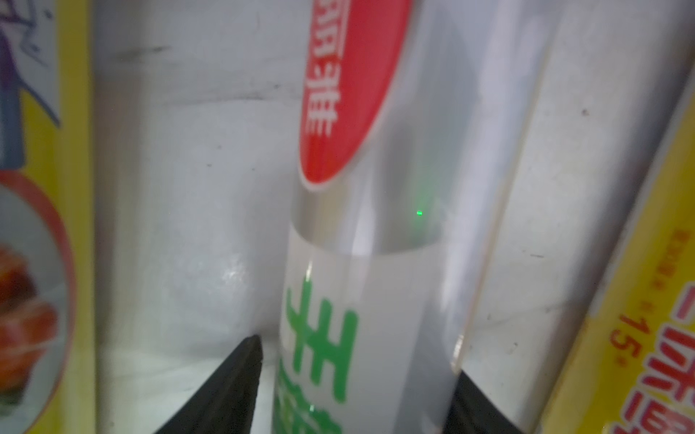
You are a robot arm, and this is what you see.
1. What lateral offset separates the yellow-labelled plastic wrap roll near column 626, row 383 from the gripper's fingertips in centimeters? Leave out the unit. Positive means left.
-9.7
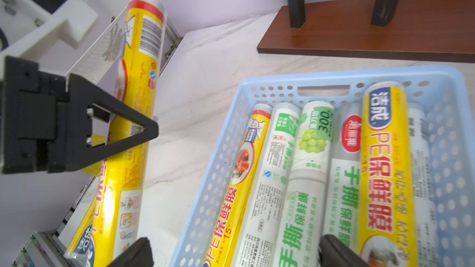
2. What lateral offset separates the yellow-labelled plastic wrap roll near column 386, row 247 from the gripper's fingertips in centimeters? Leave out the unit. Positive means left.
-12.1
